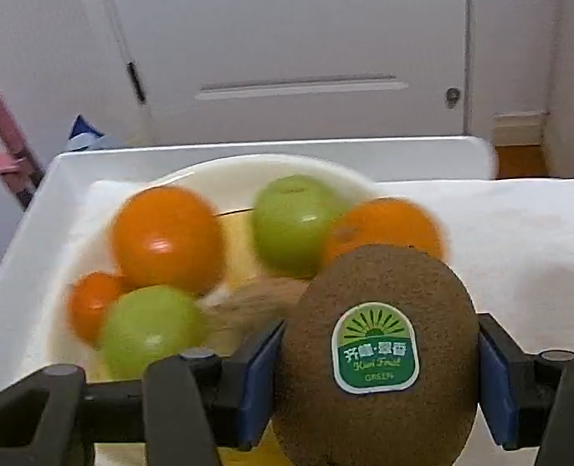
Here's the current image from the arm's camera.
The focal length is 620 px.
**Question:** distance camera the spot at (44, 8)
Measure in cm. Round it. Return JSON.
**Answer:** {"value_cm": 112}

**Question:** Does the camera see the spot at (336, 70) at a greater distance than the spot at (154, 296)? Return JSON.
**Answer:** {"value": true}

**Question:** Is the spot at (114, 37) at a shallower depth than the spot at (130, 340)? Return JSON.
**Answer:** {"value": false}

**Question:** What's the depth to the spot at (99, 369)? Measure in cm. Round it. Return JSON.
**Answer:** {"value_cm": 31}

